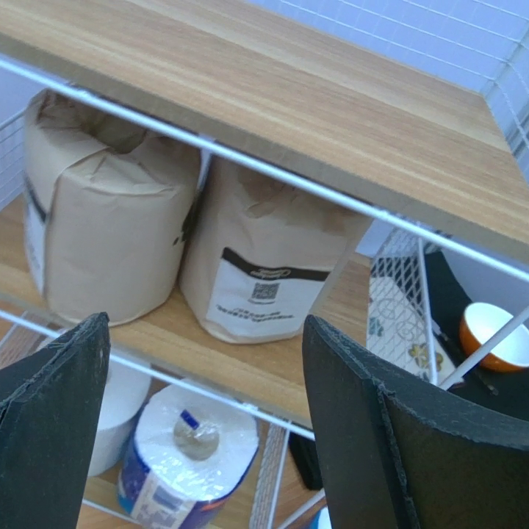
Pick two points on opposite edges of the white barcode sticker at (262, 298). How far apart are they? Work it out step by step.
True size ≈ 6.2 cm
Edge pixels: (214, 287), (309, 310)
Size in pixels = √((309 − 214)² + (310 − 287)²) = 98 px
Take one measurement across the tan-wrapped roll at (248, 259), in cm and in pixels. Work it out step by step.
True size ≈ 8.2 cm
Edge pixels: (192, 237), (322, 289)
Size in pixels = √((322 − 192)² + (289 − 237)²) = 140 px
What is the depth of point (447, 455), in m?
0.062
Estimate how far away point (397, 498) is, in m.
0.076
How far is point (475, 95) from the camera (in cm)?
31.2
